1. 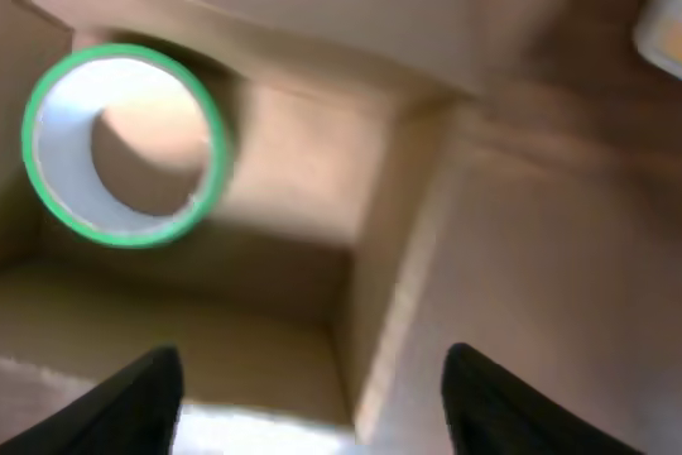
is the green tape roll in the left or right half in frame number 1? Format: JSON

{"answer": "left"}

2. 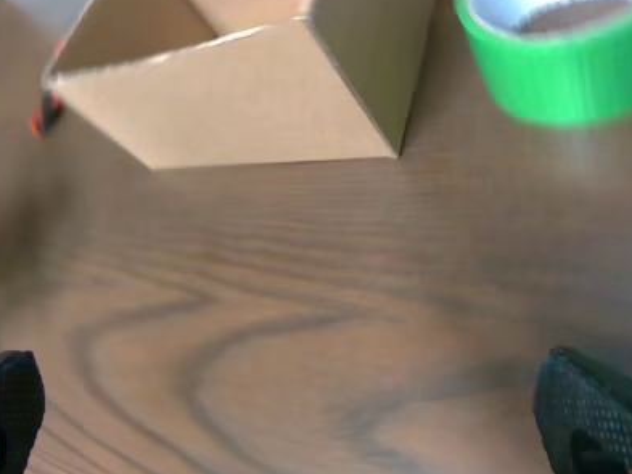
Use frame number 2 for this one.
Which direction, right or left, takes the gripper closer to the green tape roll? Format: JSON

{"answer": "right"}

